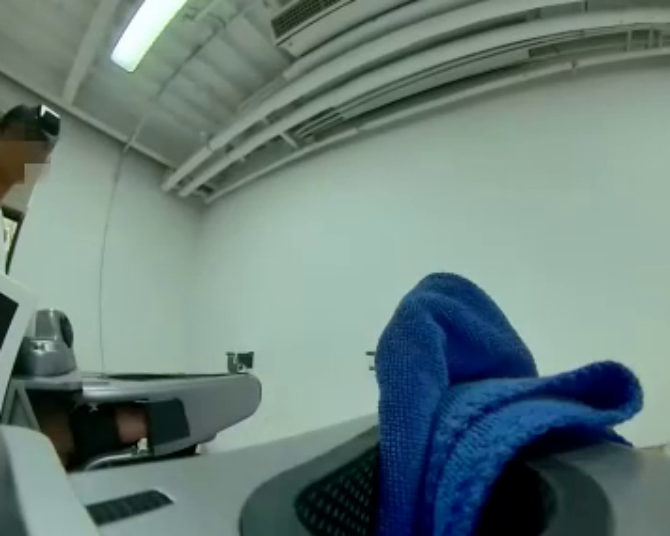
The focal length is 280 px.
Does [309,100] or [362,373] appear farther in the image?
[309,100]

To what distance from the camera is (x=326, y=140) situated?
2083 mm

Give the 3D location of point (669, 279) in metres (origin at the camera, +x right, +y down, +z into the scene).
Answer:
(1.299, 0.050, 0.621)

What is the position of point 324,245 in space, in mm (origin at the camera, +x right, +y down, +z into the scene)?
(-69, -145, 1881)

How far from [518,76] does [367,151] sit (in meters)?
1.096

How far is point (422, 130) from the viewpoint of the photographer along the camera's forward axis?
166.1 centimetres

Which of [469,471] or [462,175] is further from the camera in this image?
[462,175]

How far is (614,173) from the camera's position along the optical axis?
85.7cm

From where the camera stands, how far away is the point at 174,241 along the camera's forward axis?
2.927m

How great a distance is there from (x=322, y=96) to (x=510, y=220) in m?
1.425

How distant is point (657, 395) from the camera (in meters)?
0.558

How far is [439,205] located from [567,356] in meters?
0.982

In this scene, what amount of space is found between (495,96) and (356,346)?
5.631 ft

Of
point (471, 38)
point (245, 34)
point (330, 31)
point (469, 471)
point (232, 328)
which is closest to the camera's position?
point (469, 471)

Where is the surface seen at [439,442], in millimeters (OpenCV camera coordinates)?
(28, 53, 73)

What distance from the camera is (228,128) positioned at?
2103 mm

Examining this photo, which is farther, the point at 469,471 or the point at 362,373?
the point at 362,373

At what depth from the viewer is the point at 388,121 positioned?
1.781 metres

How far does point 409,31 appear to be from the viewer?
1.211 meters

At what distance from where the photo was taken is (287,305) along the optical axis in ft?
6.389

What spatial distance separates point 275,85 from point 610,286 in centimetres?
247.4

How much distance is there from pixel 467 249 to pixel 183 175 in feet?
8.714

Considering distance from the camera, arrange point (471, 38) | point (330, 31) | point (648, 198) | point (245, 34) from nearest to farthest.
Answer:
point (648, 198), point (471, 38), point (330, 31), point (245, 34)
